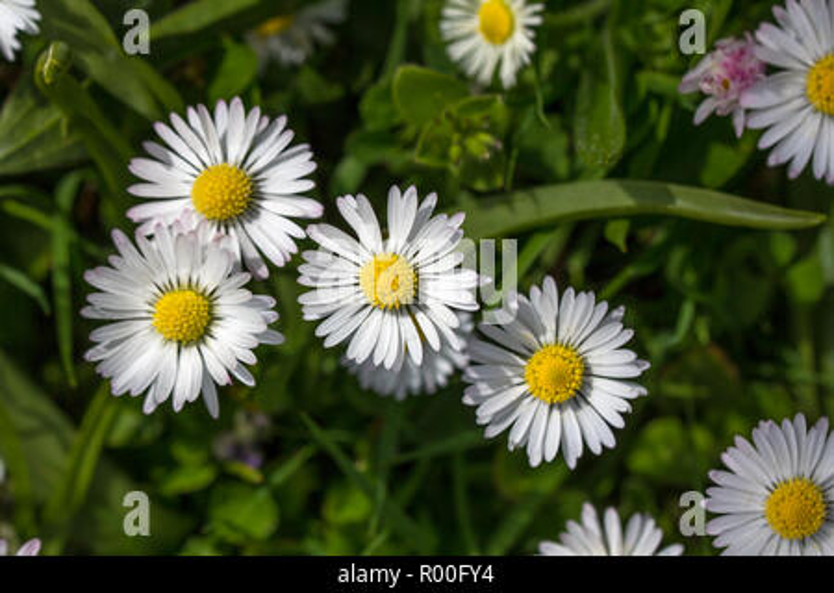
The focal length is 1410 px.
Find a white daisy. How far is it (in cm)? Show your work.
Position in the image: (175, 319)
Opposite edges: (86, 275), (254, 358)
Apparent size = sqrt((254 - 86)^2 + (358 - 275)^2) = 187 px
Real size ≈ 2.2 cm
Distance = focal length * real size / apparent size = 1410 * 2.2 / 187 = 16.6 cm
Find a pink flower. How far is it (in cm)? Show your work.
Position in the image: (725, 80)
Opposite edges: (697, 125), (749, 34)
Apparent size = sqrt((749 - 697)^2 + (125 - 34)^2) = 105 px
Real size ≈ 1.3 cm
Distance = focal length * real size / apparent size = 1410 * 1.3 / 105 = 17.5 cm
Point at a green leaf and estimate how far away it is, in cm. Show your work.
Position in the image: (625, 206)
Opposite edges: (473, 210), (821, 217)
Apparent size = sqrt((821 - 473)^2 + (217 - 210)^2) = 348 px
Real size ≈ 4.4 cm
Distance = focal length * real size / apparent size = 1410 * 4.4 / 348 = 17.8 cm
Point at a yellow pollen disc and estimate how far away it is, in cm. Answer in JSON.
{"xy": [796, 508], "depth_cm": 17.0}
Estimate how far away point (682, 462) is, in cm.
19.9
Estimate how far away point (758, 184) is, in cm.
20.3
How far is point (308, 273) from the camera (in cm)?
16.4
